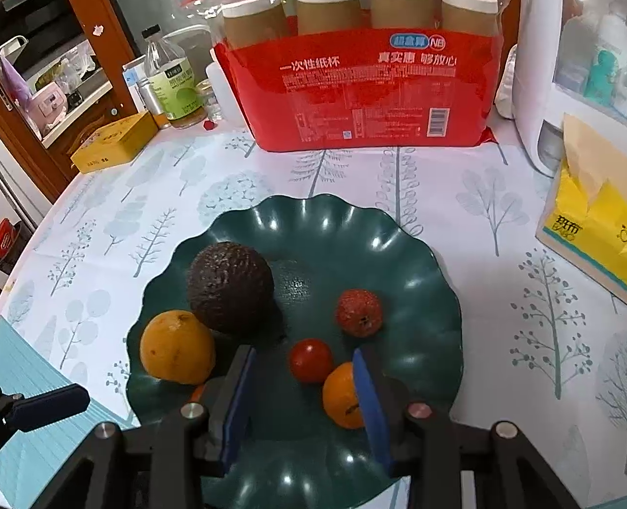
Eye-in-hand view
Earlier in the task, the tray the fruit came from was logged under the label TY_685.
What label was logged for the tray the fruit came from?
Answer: The tray was logged under the label TY_685.
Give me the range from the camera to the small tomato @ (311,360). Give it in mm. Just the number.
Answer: 168
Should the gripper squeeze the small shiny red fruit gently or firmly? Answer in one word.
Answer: Gently
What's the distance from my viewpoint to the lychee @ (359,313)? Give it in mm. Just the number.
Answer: 181
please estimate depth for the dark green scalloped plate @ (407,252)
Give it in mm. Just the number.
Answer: 212
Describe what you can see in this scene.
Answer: A plate with a scalloped rim holds several pieces of fruit on a table covered with a pale, plant-patterned cloth, and a dark two-fingered gripper reaches in from the bottom. Behind the plate are a red plastic pack with Chinese writing, a bottle with a green label and a small yellow box. A yellow package and a white appliance are on the right.
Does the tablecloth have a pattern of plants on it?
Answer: Yes, trees and leafy sprigs.
